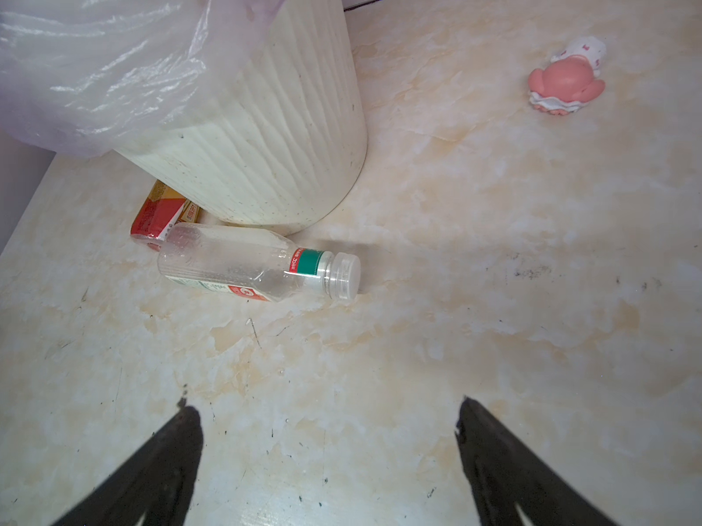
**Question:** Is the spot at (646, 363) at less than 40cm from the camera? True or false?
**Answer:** true

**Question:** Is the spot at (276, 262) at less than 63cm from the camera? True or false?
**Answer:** true

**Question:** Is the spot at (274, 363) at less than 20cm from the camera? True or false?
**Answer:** false

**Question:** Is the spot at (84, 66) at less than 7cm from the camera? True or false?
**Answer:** false

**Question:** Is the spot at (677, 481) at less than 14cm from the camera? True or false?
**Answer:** false

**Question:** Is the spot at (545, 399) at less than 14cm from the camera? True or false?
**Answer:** false

